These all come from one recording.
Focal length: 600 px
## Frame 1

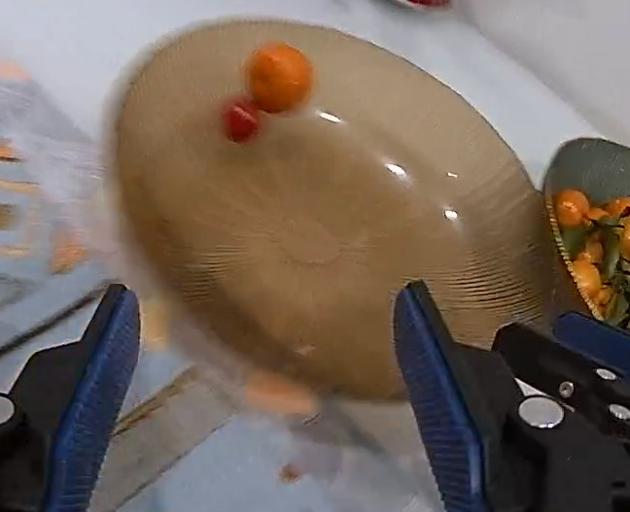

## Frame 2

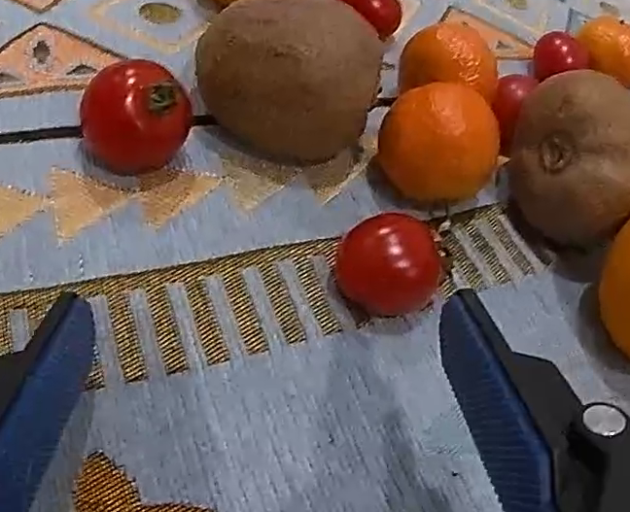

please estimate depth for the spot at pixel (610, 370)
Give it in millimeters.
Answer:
178 millimetres
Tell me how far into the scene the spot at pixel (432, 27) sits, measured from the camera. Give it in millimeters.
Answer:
207 millimetres
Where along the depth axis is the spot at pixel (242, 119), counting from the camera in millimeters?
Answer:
181 millimetres
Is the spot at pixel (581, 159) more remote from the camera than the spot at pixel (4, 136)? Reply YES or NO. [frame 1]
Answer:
YES
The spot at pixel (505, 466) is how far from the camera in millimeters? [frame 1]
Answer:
76 millimetres
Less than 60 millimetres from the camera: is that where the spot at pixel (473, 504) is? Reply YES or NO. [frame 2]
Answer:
NO
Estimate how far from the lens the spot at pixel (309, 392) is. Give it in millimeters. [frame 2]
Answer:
150 millimetres
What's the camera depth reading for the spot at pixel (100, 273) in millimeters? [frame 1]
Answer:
289 millimetres
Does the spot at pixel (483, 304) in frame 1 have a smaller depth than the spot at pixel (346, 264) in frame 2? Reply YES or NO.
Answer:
NO
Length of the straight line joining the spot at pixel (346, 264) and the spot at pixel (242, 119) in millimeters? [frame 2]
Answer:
58 millimetres
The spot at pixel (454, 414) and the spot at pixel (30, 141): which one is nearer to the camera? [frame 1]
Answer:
the spot at pixel (454, 414)
